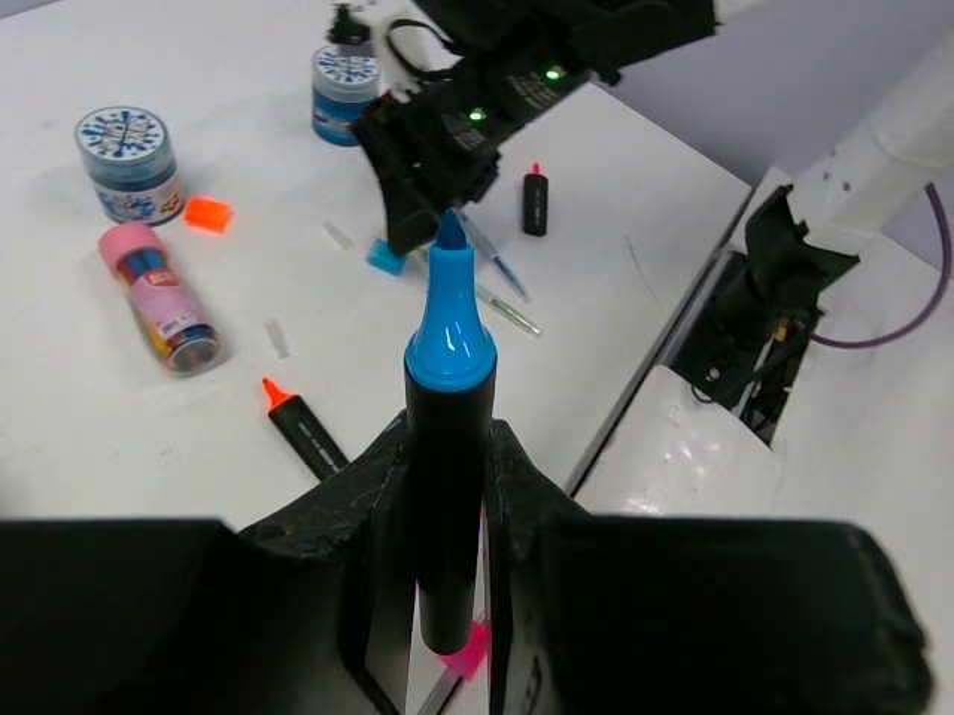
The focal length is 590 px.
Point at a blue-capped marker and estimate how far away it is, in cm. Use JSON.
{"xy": [452, 350], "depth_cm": 10.0}
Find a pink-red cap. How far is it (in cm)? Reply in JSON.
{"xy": [124, 239], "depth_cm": 43.1}
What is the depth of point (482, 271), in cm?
55.1
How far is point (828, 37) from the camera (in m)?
0.628
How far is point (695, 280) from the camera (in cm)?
62.0
